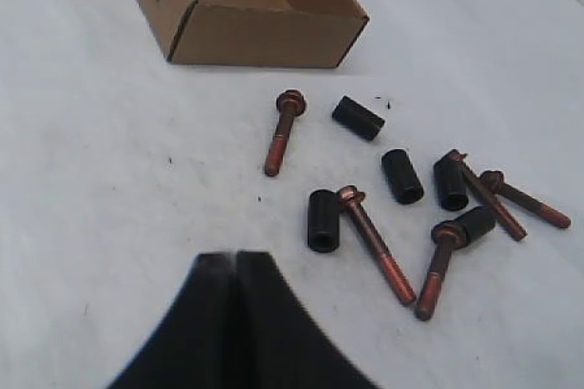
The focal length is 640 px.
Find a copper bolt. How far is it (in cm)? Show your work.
Position in the image: (493, 178)
Opposite edges: (482, 172), (564, 227)
Apparent span = √((564 - 482)² + (227 - 172)²) = 99 px
Actual span ≈ 6.9 cm
Depth = focal length · actual span / apparent span = 640 · 6.9 / 99 = 44.6 cm
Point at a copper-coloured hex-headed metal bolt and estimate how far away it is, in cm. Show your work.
Position in the image: (349, 196)
Opposite edges: (346, 187), (406, 305)
Apparent span = √((406 - 346)² + (305 - 187)²) = 132 px
Actual span ≈ 7.3 cm
Depth = focal length · actual span / apparent span = 640 · 7.3 / 132 = 35.4 cm
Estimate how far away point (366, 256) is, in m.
0.360
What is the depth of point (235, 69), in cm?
43.8
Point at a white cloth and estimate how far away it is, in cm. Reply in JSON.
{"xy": [24, 176], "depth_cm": 30.7}
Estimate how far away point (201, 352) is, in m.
0.083
